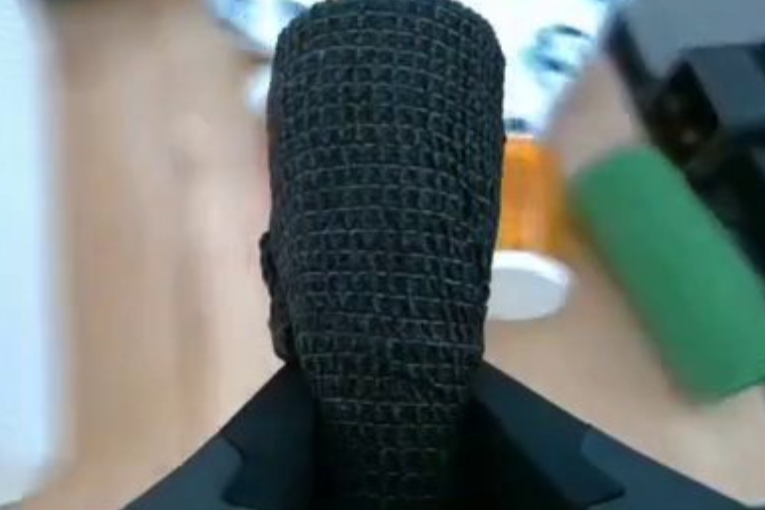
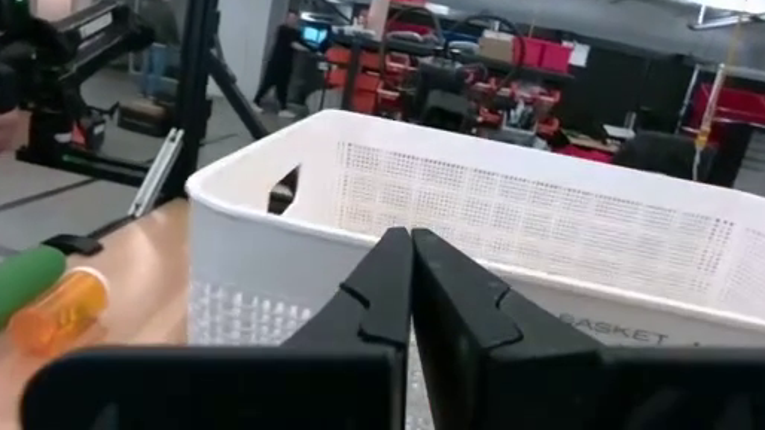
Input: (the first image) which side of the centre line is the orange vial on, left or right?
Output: right
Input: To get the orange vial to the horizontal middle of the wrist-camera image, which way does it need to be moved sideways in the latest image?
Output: right
